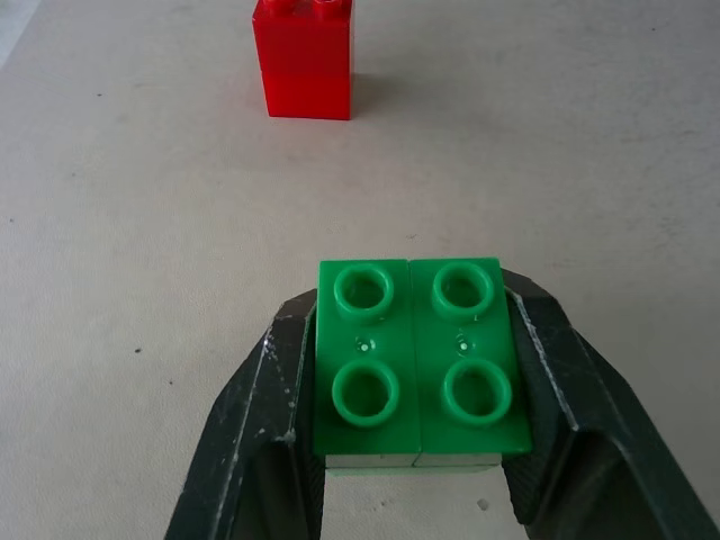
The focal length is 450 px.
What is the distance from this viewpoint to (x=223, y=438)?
2.37 inches

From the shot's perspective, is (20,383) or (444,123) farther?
(444,123)

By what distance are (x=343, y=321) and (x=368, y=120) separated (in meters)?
0.116

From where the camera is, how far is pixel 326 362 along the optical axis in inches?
2.85

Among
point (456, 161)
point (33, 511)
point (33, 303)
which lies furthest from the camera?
point (456, 161)

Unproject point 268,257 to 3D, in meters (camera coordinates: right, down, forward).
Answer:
(-0.029, -0.005, 0.139)

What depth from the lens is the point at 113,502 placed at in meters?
0.105

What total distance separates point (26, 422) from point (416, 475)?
0.335ft

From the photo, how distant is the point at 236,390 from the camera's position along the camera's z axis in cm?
6.6

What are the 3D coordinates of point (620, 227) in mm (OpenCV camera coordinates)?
(85, -14, 144)

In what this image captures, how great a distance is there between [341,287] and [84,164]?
13.6 centimetres

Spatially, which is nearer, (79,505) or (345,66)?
(79,505)

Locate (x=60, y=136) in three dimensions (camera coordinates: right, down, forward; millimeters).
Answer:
(-115, -52, 168)

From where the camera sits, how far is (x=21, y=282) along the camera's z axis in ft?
0.447

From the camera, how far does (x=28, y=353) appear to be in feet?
0.409

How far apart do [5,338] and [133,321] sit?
3.7 centimetres

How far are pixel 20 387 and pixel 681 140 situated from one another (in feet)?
0.764

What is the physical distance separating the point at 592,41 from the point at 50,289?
23.6 cm

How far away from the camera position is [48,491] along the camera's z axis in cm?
10.6

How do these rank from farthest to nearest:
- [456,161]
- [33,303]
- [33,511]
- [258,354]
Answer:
[456,161], [33,303], [33,511], [258,354]

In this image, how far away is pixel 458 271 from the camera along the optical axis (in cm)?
7.8

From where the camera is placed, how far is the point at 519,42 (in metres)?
0.196
